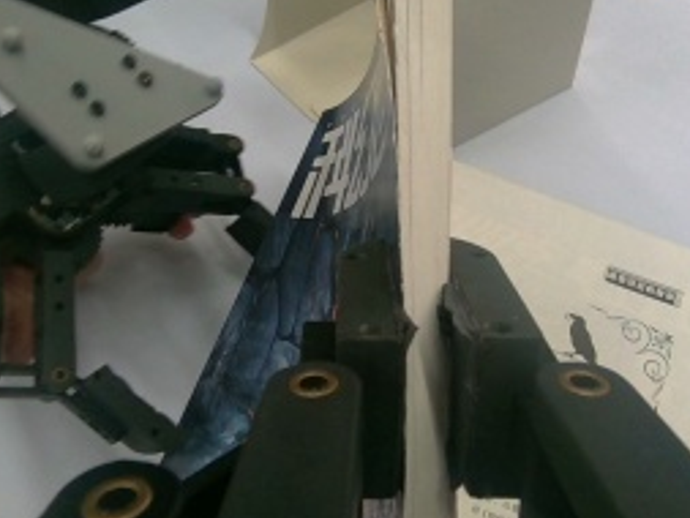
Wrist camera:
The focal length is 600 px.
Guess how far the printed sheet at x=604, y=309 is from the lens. Approximately 26.8 centimetres.
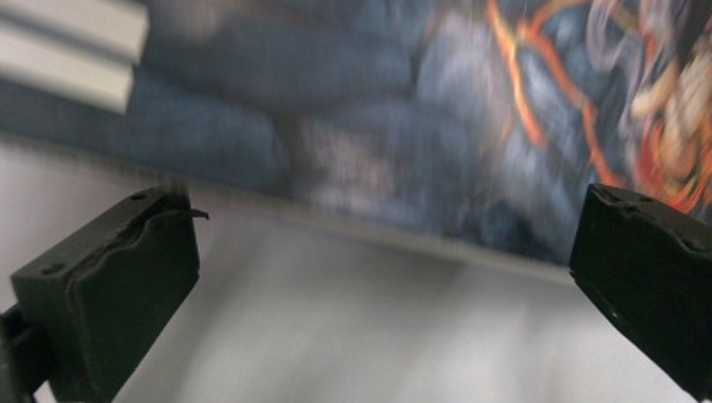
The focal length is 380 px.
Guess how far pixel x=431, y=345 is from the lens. Approximately 11.2 centimetres.
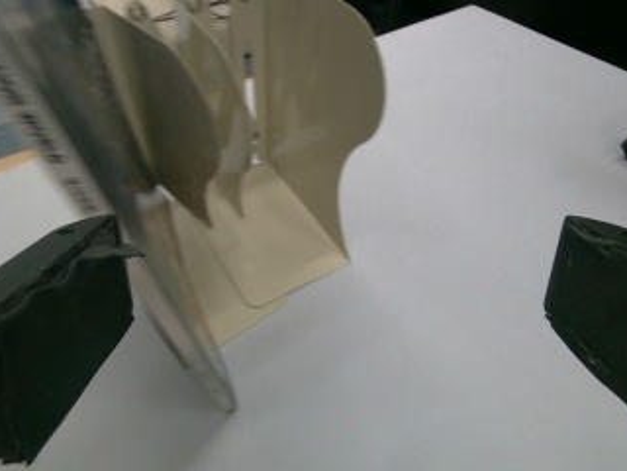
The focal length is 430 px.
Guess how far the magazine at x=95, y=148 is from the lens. Approximately 9.7 centimetres.
